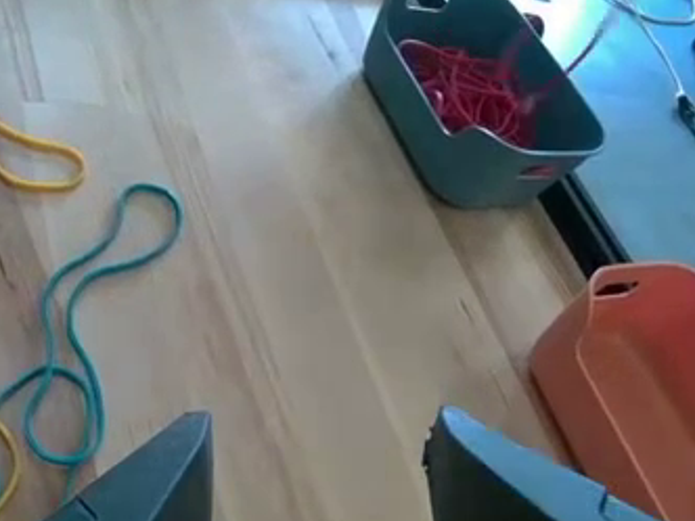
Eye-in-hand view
Horizontal move in the image needed to bring the orange basket seen at (685, 425) to the teal basket seen at (444, 9): left.
The vertical direction in the picture that takes the teal basket seen at (444, 9) to the orange basket seen at (685, 425) is down.
